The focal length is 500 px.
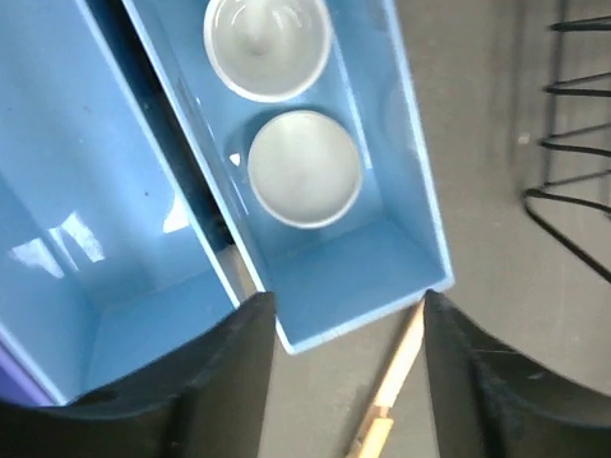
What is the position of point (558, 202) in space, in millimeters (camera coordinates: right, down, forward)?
(152, -16, 289)

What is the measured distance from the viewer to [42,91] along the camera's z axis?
204mm

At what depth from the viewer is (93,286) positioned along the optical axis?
0.241 metres

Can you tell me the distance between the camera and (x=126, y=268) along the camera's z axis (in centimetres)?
24.2

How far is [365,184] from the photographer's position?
0.823 ft

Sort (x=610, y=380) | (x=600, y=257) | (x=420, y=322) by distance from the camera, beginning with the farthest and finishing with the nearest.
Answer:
(x=610, y=380), (x=600, y=257), (x=420, y=322)

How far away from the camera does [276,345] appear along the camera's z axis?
287mm

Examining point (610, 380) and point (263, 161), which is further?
point (610, 380)

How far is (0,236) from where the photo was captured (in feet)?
0.624

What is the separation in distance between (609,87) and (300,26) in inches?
7.11

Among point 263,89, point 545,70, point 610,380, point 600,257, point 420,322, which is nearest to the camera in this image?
point 263,89

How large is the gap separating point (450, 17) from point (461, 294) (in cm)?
16.0

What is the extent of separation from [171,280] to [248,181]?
0.062m

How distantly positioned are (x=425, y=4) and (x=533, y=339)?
23.6 centimetres

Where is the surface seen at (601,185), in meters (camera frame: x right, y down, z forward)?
(0.181, -0.027, 0.290)

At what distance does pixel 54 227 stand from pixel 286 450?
20.2cm

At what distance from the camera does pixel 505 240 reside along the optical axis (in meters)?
0.292

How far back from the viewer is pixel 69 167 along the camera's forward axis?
8.57 inches

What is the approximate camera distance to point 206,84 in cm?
21.6

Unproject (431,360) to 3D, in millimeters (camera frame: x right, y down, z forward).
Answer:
(32, 34, 125)

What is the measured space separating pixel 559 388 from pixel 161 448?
5.8 centimetres

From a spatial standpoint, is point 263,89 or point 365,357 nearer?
point 263,89

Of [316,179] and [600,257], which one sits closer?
[316,179]
